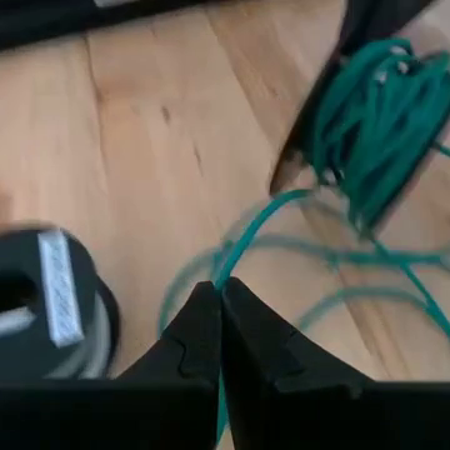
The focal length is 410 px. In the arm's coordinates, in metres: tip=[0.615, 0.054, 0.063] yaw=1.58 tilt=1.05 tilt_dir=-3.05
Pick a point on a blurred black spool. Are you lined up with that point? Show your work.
Blurred black spool: at (11, 306)
Going straight down, the gripper lands at: (233, 371)
Gap right in the image ≈ -0.078 m
Gap up in the image ≈ 0.018 m
Image right, in the arm's axes = (cos(yaw), sin(yaw)) = (cos(1.58), sin(1.58)) = (-0.009, 1.000)
Image up, in the arm's axes = (-sin(yaw), cos(yaw)) = (-1.000, -0.009)
Move = gap right × image right + gap up × image up = -0.078 × (-0.009, 1.000) + 0.018 × (-1.000, -0.009) = (-0.017, -0.078) m
Target = tip + move = (0.615, 0.054) + (-0.017, -0.078) = (0.598, -0.024) m
Distance to move = √((-0.017)² + (-0.078)²) = 0.080 m
Lined up (within 0.02 m)? 0.080 ≥ 0.02, so no
